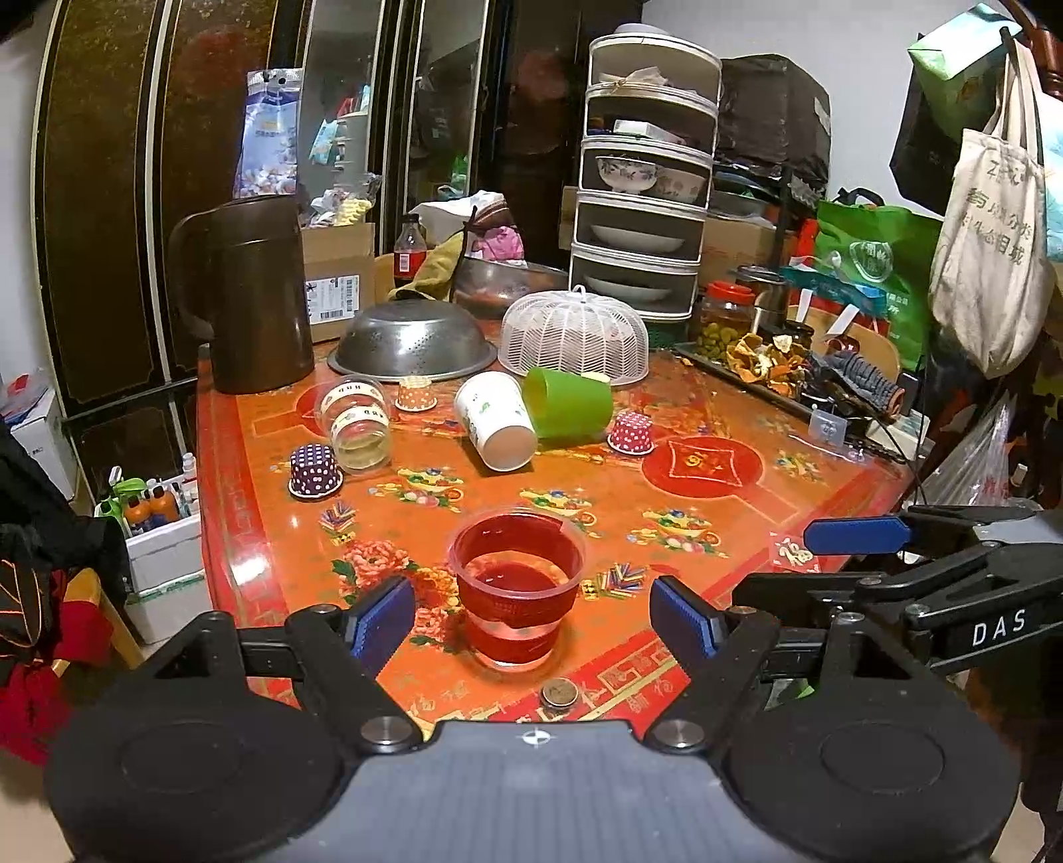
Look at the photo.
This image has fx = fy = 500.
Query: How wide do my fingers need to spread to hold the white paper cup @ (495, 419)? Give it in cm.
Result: Best guess: 5.6cm.
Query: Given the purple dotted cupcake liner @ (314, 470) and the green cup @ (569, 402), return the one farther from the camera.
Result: The green cup is further away.
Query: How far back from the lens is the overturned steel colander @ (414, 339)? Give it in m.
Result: Close to 0.625m.
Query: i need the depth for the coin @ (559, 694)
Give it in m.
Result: Close to 0.252m.
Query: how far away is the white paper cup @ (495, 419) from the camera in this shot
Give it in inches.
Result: Looks like 16.7in.
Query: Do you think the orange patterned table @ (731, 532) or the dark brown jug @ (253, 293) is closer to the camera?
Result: The closer one is the orange patterned table.
